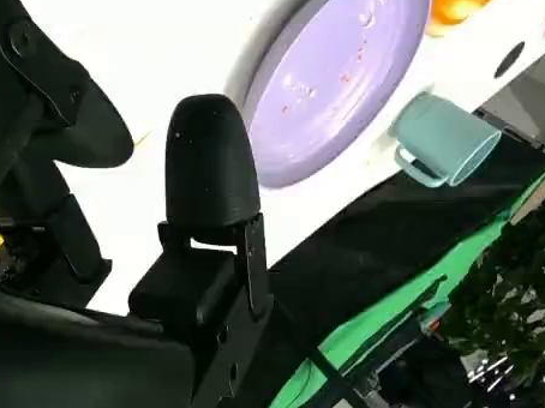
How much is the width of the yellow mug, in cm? Not in the image
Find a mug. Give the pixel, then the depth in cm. 438,141, 53.3 centimeters
